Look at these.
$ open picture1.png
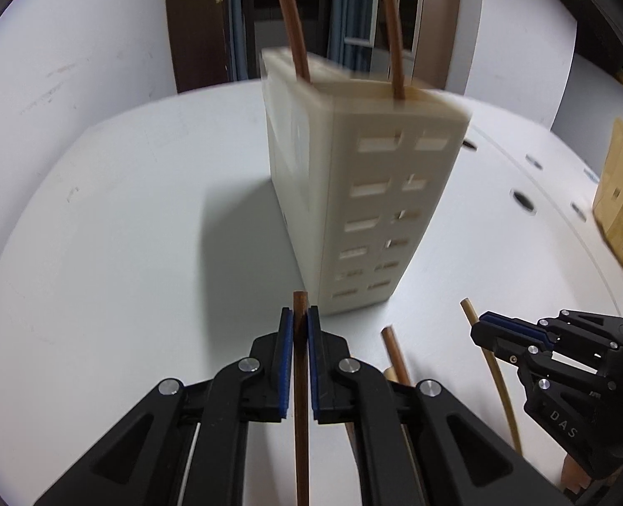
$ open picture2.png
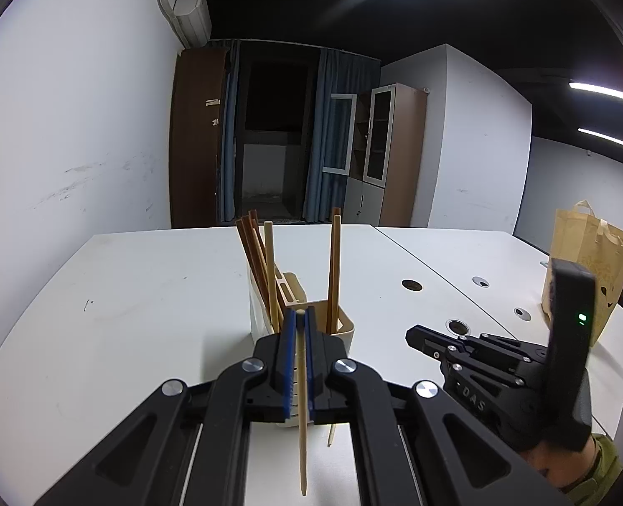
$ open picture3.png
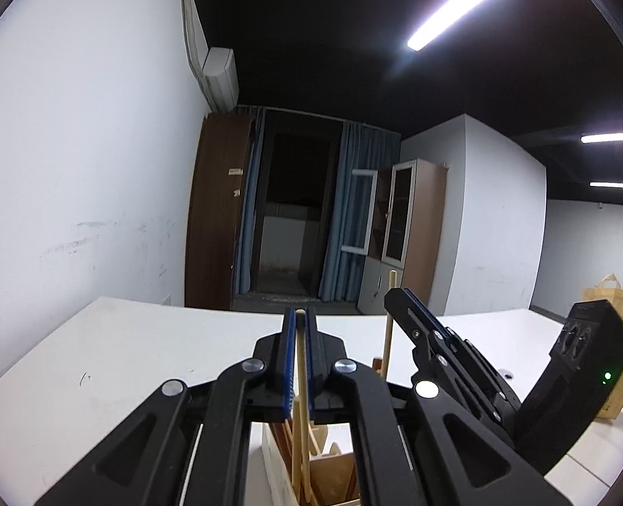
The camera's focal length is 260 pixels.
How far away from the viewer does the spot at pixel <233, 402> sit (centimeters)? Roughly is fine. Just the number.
6
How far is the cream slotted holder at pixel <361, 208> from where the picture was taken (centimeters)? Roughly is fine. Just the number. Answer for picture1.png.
12
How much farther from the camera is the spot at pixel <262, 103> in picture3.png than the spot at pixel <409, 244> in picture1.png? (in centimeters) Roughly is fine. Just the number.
267
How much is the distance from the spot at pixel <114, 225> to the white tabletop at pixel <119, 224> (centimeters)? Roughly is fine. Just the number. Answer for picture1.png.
1
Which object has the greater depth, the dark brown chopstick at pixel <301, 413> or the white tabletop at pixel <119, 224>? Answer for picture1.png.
white tabletop
